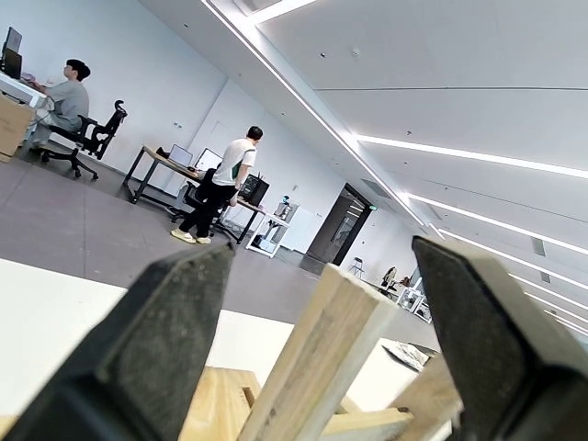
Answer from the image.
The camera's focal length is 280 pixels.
Guess how far point (448,305) is from the lens. Use centimetres. Format: JSON
=> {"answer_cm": 7.5}
Compare the depth of point (548,349) and point (299,321). Which is farther? Format: JSON
=> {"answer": "point (299,321)"}
Point (548,349) and point (36,274): distance, in centimetres? Format: JSON
=> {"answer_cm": 51.5}
Point (447,346) closer than point (80,355)? Format: JSON
=> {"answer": false}
Please compute the straight-line distance between point (448,305) and point (80,355). Use centimetres. Format: JSON
=> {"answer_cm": 8.5}
Tell me how far it is between point (447,346) and point (84,285). Use centimetres. Format: JSON
=> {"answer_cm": 48.5}
Range to point (84,285), in centimetres? Format: JSON
=> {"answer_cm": 39.8}
